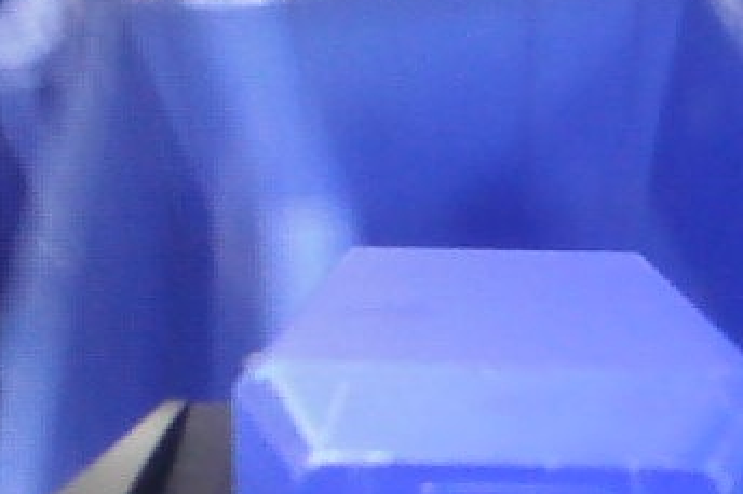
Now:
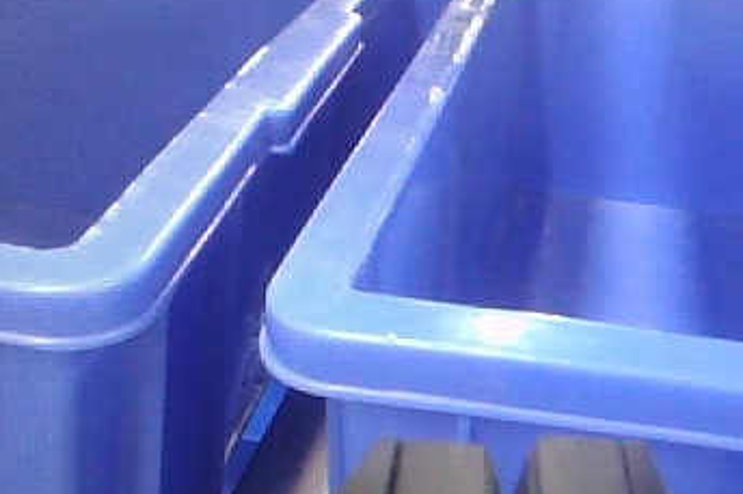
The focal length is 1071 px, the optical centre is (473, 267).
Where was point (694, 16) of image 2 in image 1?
[317, 60]
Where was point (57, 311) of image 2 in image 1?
out of view
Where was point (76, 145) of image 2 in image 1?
out of view
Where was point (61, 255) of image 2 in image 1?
out of view
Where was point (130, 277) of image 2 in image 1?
out of view
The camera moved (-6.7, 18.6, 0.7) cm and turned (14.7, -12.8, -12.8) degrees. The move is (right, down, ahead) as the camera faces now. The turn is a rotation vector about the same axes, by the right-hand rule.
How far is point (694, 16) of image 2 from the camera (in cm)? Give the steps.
Match in image 1: (317, 60)
Lens distortion: small
Corrected for the turn = (317, 60) rotated by (-14.7, 12.8, 12.8) degrees = (576, 334)
Shift in y = 334 − 16 = 318 px
Pixels from centre = 334 − 267 = 67 px
Depth = (focal length × move down − pixels from centre × move ahead) ÷ shift = (1071 × 18.6 − 67 × 0.7) ÷ 318 = (19920.6 − 46.9) ÷ 318 = 19873.7 ÷ 318 = 62.5 cm
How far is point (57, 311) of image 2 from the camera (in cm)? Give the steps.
Match in image 1: out of view, so can't triangulate
Depth ≈ 22.6 cm
